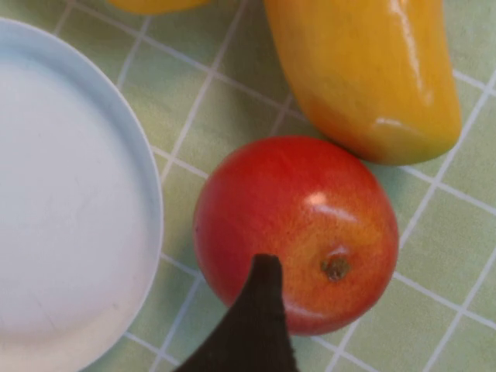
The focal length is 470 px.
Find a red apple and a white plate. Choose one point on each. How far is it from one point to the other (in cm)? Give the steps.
Red apple: at (291, 198), depth ≈ 16.5 cm
White plate: at (81, 212), depth ≈ 24.7 cm
Difference across the image ≈ 10.3 cm
Depth difference = 24.7 - 16.5 = 8.2 cm
Total distance = √(difference across the image² + depth difference²) = √(10.3² + 8.2²) = 13.2 cm
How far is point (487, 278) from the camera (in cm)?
22.3
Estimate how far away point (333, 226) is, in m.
0.17
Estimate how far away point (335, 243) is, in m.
0.17
